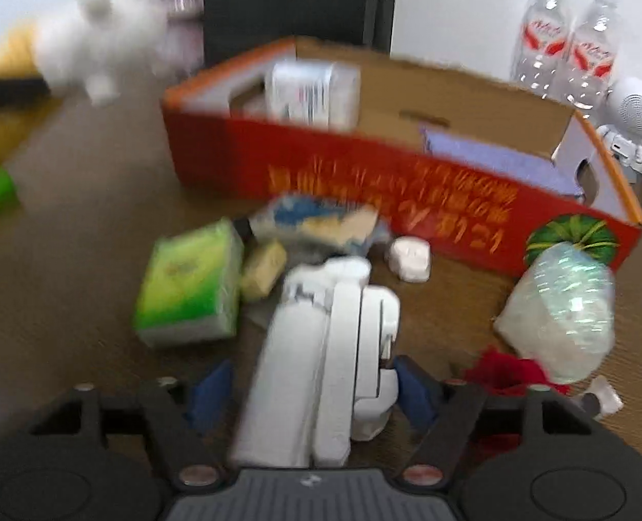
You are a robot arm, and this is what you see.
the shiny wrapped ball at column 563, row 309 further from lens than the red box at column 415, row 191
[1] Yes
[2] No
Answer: 2
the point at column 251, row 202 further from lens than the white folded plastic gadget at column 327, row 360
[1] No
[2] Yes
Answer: 2
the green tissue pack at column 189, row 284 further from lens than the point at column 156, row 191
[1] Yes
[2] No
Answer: 2
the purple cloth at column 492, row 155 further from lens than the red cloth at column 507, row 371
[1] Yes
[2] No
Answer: 1
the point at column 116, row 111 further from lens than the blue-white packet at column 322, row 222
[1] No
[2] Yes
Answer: 2
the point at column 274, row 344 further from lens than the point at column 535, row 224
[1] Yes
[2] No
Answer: 2
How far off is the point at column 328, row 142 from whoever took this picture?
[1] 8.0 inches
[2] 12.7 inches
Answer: 1
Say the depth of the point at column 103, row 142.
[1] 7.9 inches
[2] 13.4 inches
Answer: 2
